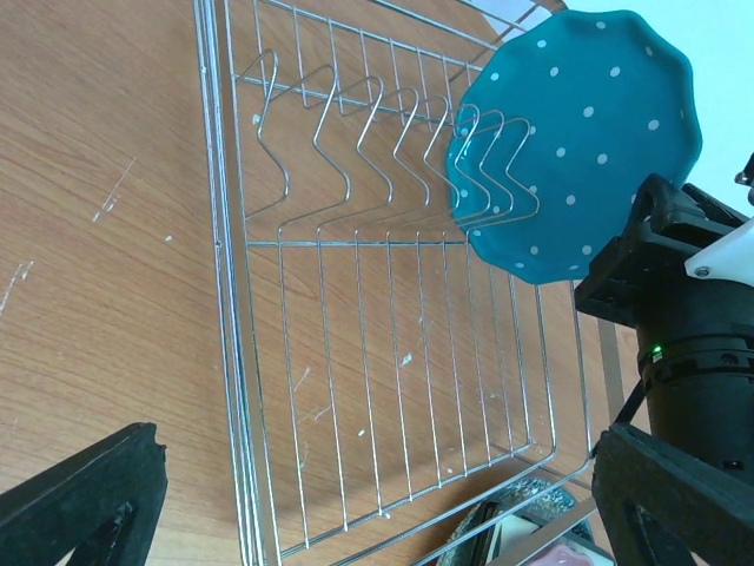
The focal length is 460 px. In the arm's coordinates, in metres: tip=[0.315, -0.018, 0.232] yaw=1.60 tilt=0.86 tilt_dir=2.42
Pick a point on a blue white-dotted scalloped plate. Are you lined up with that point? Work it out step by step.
Blue white-dotted scalloped plate: at (601, 89)
Spot straight below the gripper: (147, 390)
Offset right in the image ≈ 0.249 m
Offset up in the image ≈ 0.206 m
Image right, in the arm's axes = (cos(yaw), sin(yaw)) = (cos(1.60), sin(1.60)) = (-0.029, 1.000)
Image up, in the arm's axes = (-sin(yaw), cos(yaw)) = (-1.000, -0.029)
Move = offset right × image right + offset up × image up = 0.249 × (-0.029, 1.000) + 0.206 × (-1.000, -0.029) = (-0.213, 0.243) m
Target = tip + move = (0.315, -0.018) + (-0.213, 0.243) = (0.102, 0.225) m
Length of the move = √((-0.213)² + 0.243²) = 0.323 m
Lined up (within 0.02 m)? 0.323 ≥ 0.02, so no
